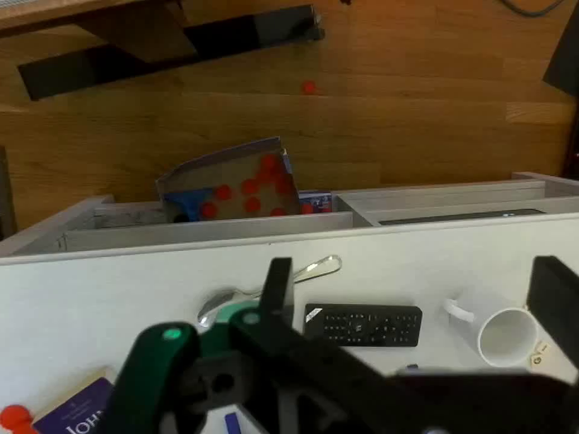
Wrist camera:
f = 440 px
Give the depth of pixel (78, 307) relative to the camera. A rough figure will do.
56 cm

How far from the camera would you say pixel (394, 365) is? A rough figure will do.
62 cm

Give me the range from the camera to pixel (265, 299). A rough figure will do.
13 cm

